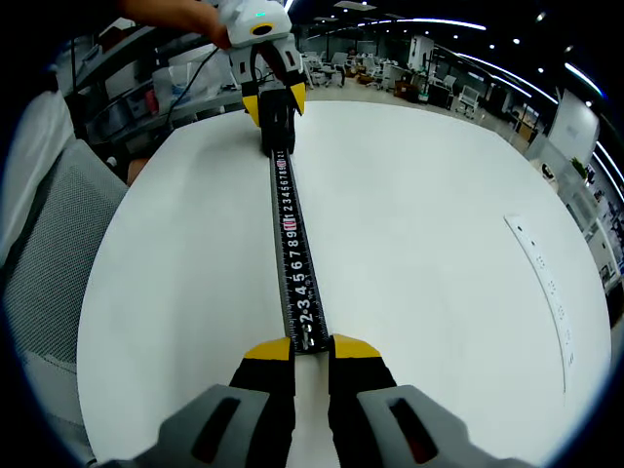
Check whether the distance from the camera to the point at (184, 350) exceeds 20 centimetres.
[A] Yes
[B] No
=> [B]
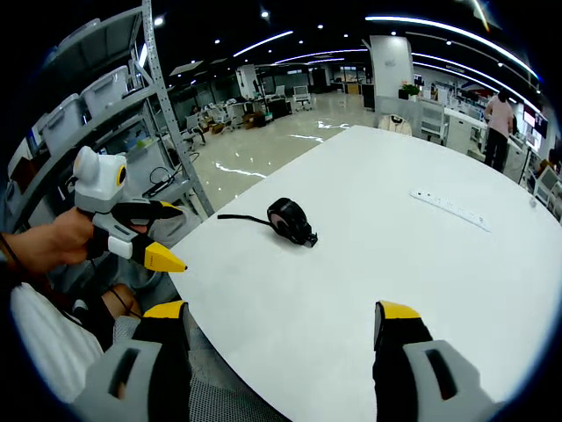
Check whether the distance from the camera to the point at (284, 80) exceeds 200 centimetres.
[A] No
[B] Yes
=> [B]
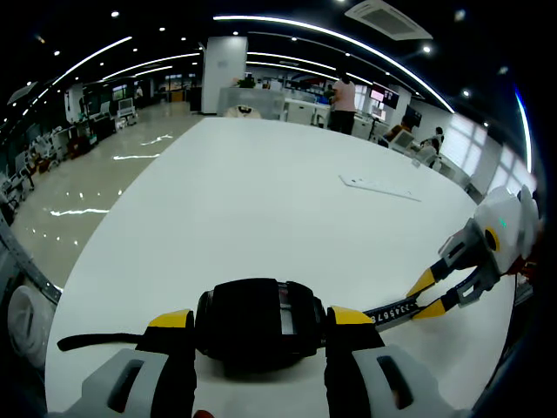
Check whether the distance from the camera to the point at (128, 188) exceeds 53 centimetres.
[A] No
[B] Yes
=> [A]
